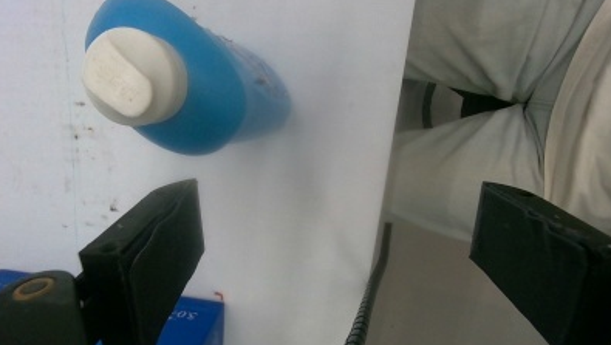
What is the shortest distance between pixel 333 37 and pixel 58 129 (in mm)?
271

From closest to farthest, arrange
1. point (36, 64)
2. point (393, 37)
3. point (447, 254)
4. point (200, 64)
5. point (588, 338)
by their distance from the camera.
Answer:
1. point (588, 338)
2. point (200, 64)
3. point (393, 37)
4. point (36, 64)
5. point (447, 254)

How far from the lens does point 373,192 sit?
1.011 ft

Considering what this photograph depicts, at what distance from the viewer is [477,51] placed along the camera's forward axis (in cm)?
39.6

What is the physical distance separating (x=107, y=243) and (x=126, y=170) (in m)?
0.289

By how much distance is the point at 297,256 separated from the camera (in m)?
0.325

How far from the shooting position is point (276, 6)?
0.281 m

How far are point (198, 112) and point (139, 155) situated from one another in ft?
0.730

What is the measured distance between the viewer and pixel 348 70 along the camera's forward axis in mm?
288

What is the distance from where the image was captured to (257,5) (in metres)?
0.282

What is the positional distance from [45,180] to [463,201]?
463 millimetres

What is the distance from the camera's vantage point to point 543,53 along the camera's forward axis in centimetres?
39.0

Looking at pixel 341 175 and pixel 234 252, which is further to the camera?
pixel 234 252

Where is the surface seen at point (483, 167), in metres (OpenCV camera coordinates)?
(0.218, -0.006, 0.411)

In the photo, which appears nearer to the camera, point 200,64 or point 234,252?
point 200,64

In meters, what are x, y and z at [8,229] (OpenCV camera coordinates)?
(-0.307, 0.059, 0.342)

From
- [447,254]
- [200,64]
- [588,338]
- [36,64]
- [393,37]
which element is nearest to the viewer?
[588,338]

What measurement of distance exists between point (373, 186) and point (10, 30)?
0.358 metres

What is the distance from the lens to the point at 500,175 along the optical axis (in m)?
0.404

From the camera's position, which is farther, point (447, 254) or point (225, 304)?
point (447, 254)

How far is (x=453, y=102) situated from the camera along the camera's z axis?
0.809m

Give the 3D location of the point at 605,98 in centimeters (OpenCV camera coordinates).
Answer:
(29.4, -7.3, 32.8)

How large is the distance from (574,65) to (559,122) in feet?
0.208
